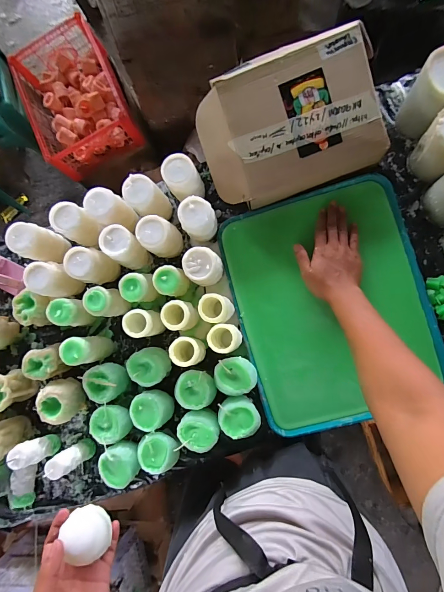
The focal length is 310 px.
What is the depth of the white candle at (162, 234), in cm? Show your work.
Edges: (137, 223), (182, 251)
Physical span ≈ 10.1 cm
Span in pixels = √((182 − 137)² + (251 − 223)²) = 53 px
Distance = focal length × physical span / span in pixels = 310 × 10.1 / 53 = 59.1 cm
